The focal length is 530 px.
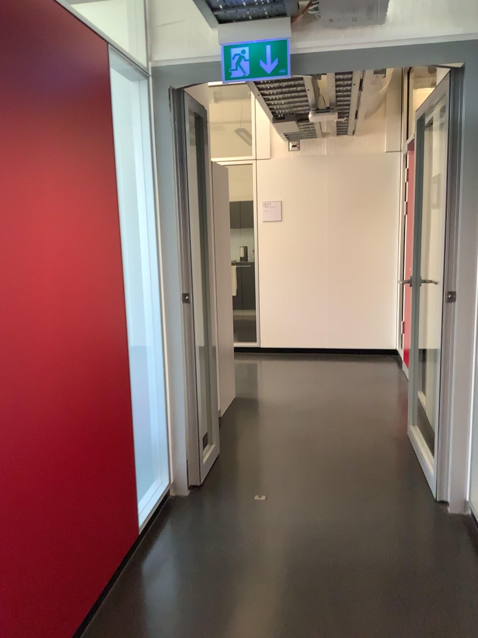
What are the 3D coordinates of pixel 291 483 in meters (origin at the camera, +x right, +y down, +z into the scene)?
(0.29, 0.93, 2.95)

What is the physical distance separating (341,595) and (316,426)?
69.5 inches

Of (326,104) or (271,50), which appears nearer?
(271,50)

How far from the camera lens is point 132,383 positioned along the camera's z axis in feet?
7.82

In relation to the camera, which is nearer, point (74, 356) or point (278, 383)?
point (74, 356)

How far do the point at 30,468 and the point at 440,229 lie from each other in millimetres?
2023

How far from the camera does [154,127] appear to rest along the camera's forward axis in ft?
8.54

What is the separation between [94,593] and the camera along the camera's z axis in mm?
1966

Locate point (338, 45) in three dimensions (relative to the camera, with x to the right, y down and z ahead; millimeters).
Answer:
(436, -1202, 2344)

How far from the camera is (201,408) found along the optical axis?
10.3 ft

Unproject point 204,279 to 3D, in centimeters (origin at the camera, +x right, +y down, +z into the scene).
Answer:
(-21, -23, 314)

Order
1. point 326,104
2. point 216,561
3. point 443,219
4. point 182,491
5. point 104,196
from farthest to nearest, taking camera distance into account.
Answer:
point 326,104, point 182,491, point 443,219, point 216,561, point 104,196

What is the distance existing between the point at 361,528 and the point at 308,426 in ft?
4.33

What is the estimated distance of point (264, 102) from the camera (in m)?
3.82

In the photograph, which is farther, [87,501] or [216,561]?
[216,561]

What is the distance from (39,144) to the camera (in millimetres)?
1599

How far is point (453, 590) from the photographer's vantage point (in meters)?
2.07

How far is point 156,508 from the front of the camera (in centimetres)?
265

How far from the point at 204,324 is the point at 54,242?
155cm

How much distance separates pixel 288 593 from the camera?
2074mm

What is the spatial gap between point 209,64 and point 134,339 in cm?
134

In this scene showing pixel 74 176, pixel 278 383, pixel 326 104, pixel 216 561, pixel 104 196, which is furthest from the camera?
pixel 278 383

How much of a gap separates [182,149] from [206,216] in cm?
62
